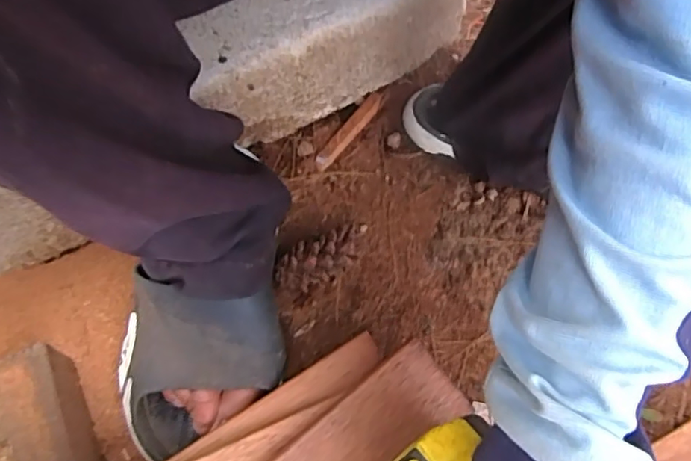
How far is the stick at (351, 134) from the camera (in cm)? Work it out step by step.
Opposite edges: (384, 92), (316, 169)
Physical span ≈ 9.4 cm
Span in pixels = √((384 − 316)² + (169 − 92)²) = 103 px
Focal length ≈ 580 px
Depth = focal length × physical span / span in pixels = 580 × 9.4 / 103 = 52.9 cm
